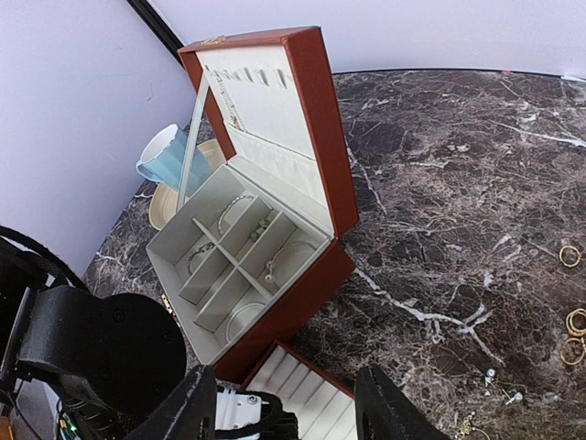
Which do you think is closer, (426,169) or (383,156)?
(426,169)

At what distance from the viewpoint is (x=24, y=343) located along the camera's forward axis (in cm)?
10.3

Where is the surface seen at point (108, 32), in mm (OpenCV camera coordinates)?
(-425, -454, 583)

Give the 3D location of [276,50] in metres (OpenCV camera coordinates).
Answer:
(-0.005, -0.121, 0.203)

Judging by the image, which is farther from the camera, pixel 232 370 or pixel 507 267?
pixel 232 370

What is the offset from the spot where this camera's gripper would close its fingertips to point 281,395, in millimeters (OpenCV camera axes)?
(-3, 104, 157)

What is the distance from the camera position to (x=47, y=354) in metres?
0.089

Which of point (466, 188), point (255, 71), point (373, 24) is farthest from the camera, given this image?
point (373, 24)

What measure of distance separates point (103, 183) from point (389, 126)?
0.637 m

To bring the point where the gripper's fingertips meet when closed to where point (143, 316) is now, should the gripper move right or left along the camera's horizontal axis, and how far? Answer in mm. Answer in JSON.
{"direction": "left", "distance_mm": 64}

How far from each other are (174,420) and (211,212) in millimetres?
397

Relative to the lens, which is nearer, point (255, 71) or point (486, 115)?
point (255, 71)

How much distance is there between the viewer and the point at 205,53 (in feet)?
1.005

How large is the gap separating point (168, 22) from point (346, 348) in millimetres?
818

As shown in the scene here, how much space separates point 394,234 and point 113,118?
2.221 feet

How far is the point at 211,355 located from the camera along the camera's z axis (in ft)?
0.945

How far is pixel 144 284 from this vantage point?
0.475 meters

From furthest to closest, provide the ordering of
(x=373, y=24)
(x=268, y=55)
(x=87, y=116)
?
(x=87, y=116) → (x=373, y=24) → (x=268, y=55)

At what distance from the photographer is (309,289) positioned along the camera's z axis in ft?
0.924

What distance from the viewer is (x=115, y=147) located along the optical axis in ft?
2.207

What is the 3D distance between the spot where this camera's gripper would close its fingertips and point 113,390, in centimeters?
7.3

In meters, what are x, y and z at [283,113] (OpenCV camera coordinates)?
(-0.001, -0.092, 0.258)

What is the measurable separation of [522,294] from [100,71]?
0.856m

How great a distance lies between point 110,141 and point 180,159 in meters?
0.345

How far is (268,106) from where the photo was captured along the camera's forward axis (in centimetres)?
27.4

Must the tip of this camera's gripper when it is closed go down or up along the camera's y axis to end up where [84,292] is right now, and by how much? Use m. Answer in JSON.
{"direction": "up", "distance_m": 0.022}

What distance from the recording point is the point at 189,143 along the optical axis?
38.5cm
